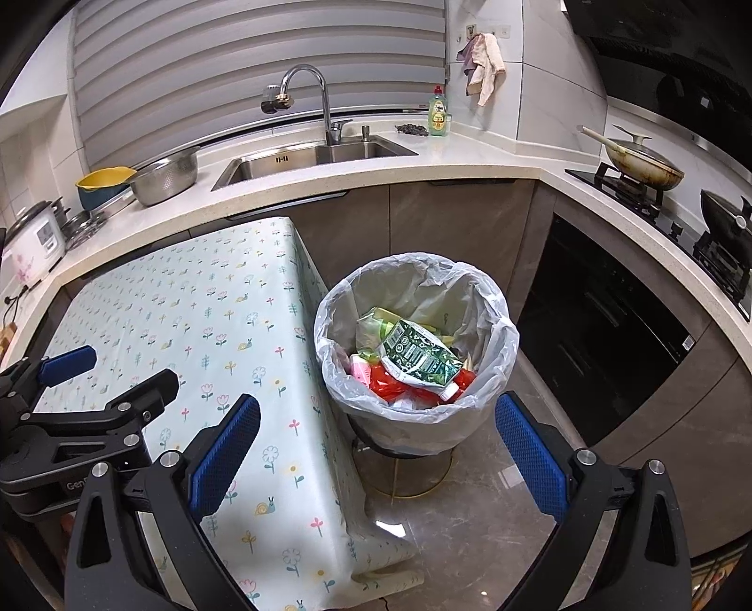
Width-wise, the green packet at column 413, row 355 comes in at 10 cm.
The estimated depth of the green packet at column 413, row 355 from the camera is 40 cm.
The distance from the translucent white plastic bag at column 437, row 291 to the green packet at column 413, row 355 is 11 cm.
From where the picture was taken, the translucent white plastic bag is about 45 cm away.
